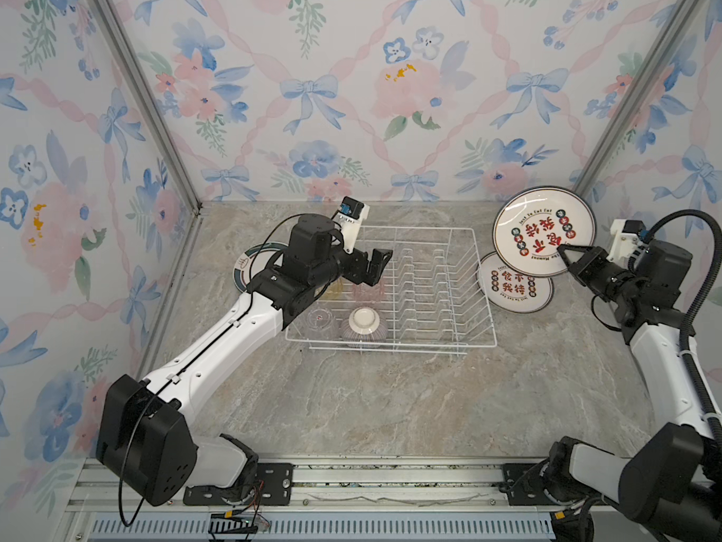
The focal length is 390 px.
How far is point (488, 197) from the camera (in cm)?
127.9
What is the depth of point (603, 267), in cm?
70.0
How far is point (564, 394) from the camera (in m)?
0.872
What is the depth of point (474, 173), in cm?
118.1
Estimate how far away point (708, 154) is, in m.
0.789
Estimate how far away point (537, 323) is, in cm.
97.3
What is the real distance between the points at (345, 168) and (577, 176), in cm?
70.0
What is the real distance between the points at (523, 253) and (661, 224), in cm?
24.3
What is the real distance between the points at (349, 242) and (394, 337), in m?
0.343
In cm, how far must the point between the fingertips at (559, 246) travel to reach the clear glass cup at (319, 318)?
52.3
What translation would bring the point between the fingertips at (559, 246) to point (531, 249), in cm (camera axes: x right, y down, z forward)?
-4.5, 0.7, 2.9
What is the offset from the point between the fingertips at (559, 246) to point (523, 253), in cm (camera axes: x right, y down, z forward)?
-6.0, 1.4, 3.6
